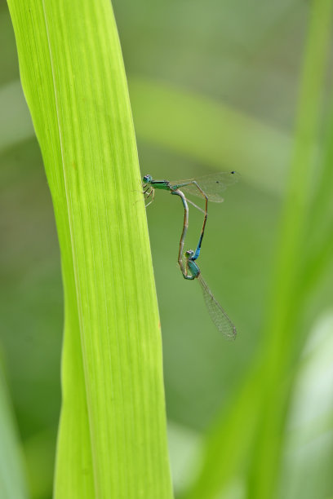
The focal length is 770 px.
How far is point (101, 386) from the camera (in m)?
0.101
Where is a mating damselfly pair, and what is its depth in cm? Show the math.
Pixel: (191, 256)
Opposite edges: (188, 181), (227, 337)
Size in the image = √((227 - 188)² + (337 - 181)²) = 161 px
Real size ≈ 3.4 cm
Distance = focal length × real size / size in the image = 770 × 3.4 / 161 = 16.3 cm
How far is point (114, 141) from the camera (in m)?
0.096
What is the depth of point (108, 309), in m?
0.100
